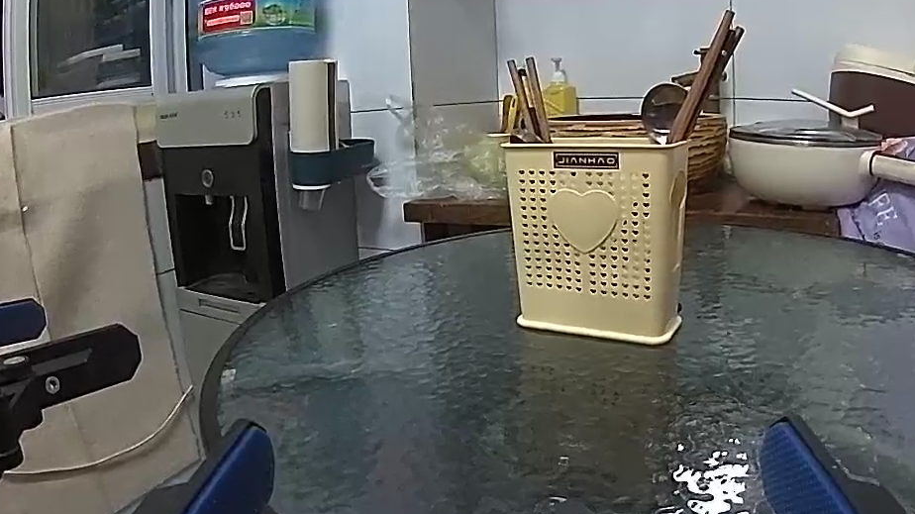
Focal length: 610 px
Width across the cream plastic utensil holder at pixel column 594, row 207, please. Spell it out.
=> Fourteen centimetres
